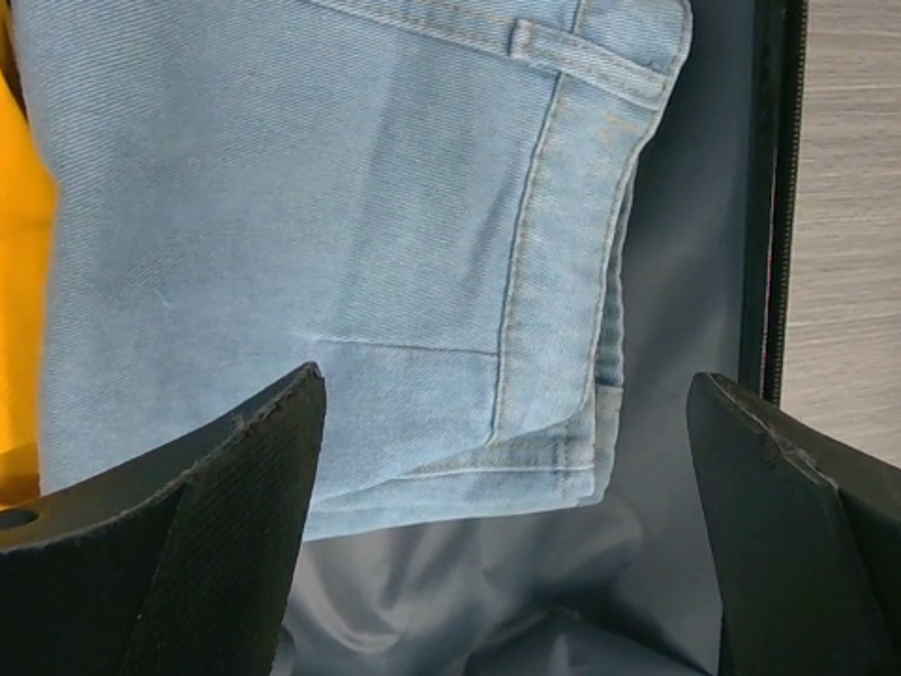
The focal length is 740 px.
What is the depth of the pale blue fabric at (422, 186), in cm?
22.9
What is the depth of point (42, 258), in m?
0.224
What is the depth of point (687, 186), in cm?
27.0
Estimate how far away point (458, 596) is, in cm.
34.4
